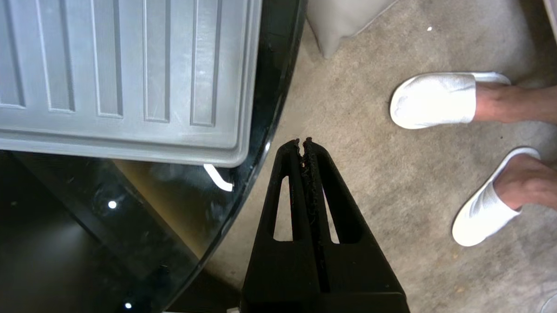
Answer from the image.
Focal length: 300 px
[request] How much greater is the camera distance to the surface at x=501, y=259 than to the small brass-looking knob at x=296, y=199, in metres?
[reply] I can't spot any small brass-looking knob.
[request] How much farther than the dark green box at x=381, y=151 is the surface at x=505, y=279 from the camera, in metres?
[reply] This photo doesn't show any dark green box.
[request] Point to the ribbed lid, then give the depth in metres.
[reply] x=113, y=72, 0.205 meters
